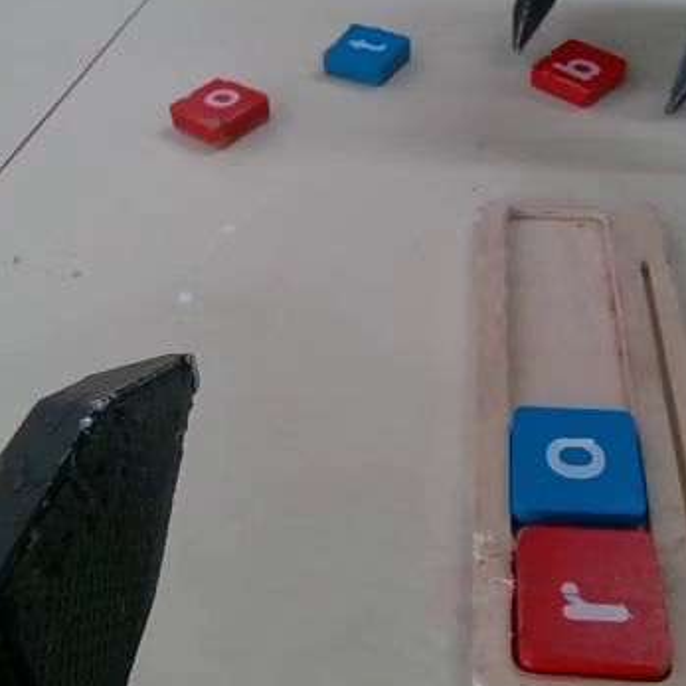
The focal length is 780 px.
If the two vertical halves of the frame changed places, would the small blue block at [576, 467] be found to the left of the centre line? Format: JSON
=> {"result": "yes"}
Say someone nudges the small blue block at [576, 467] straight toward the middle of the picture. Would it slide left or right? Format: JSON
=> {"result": "left"}
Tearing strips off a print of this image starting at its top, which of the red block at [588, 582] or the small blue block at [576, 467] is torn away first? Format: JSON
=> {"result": "the small blue block"}
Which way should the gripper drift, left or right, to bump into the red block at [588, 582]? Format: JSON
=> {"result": "right"}
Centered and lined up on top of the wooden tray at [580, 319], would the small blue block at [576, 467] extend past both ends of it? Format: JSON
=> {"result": "no"}
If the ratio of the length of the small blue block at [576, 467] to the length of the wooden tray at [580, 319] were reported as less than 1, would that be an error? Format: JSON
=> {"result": "no"}
